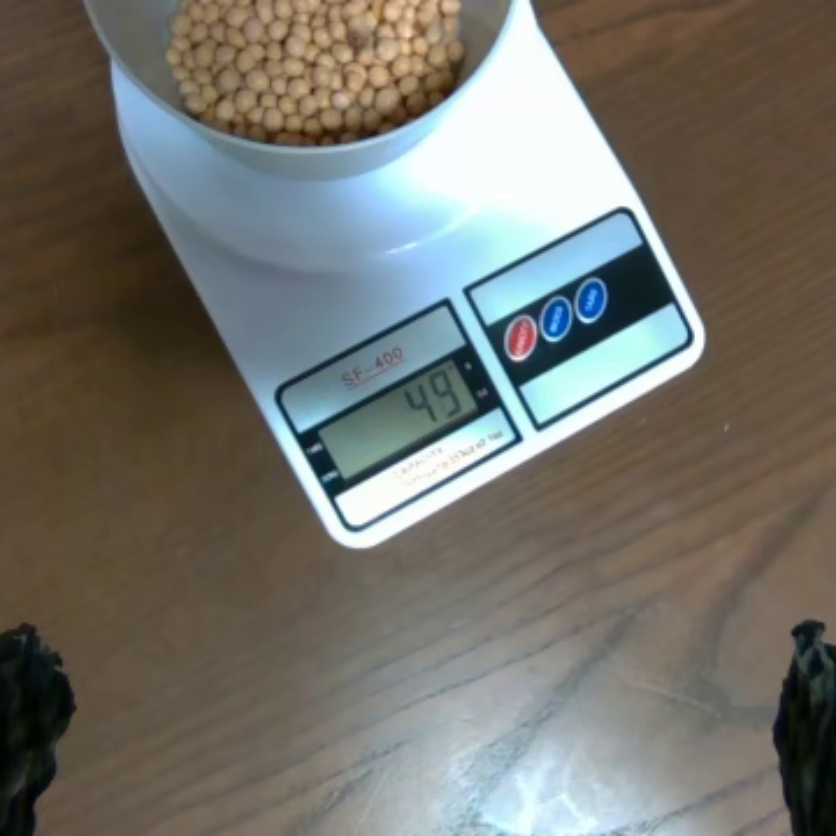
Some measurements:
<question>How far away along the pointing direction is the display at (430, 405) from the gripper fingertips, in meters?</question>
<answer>0.162m</answer>
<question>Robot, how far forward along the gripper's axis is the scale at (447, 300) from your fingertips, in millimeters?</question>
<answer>179mm</answer>
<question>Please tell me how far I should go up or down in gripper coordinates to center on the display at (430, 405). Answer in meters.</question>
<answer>down 0.037m</answer>
